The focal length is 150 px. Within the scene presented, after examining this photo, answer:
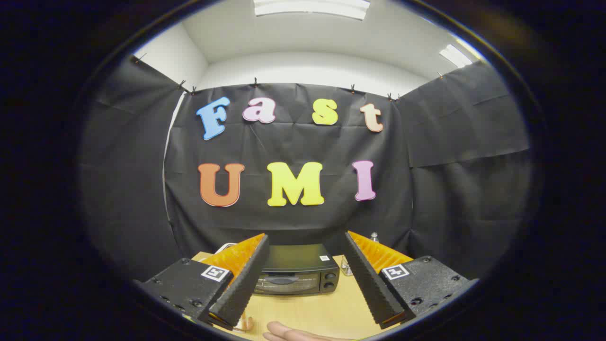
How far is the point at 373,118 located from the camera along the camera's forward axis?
1.137 meters

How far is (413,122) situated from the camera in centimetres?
101.6

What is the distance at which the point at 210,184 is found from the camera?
851 mm

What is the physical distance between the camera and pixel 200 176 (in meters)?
0.846

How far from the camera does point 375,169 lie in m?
1.032

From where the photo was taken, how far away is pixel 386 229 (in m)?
0.963

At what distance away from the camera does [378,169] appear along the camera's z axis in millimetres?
1033

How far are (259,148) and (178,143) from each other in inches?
25.93

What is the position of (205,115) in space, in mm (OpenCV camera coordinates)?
(-784, -541, 921)

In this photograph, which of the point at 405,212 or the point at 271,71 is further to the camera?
the point at 271,71

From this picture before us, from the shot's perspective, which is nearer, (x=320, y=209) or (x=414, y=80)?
(x=320, y=209)

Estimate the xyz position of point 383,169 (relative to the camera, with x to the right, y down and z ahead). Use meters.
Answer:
(0.566, -0.060, 1.050)

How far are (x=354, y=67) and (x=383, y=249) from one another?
6.905ft

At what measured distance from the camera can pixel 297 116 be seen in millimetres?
1056

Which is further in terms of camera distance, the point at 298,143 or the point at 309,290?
the point at 298,143

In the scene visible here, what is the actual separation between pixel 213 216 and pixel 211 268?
94.7 centimetres

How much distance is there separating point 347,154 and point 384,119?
0.570m
